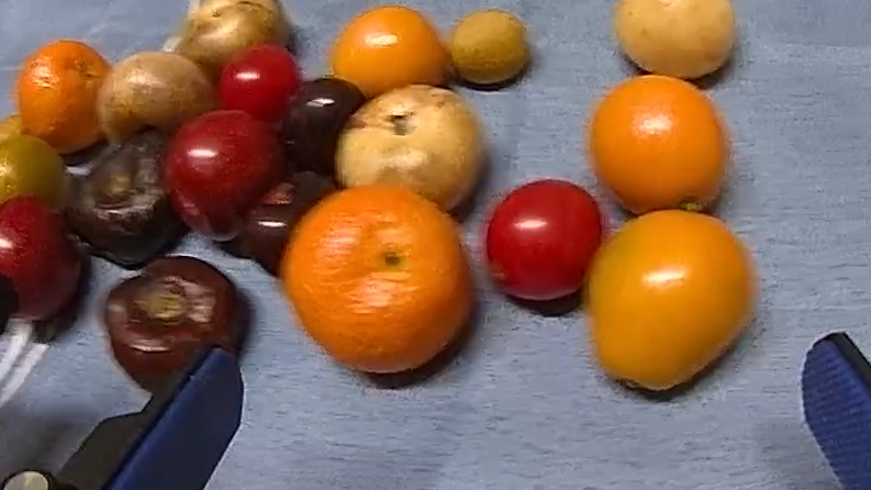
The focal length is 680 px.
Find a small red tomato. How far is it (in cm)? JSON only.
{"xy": [543, 238], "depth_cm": 15.8}
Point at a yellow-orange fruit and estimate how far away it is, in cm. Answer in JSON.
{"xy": [672, 297], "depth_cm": 13.5}
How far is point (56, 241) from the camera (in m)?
0.175
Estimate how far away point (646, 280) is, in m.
0.137
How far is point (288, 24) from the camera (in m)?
0.250
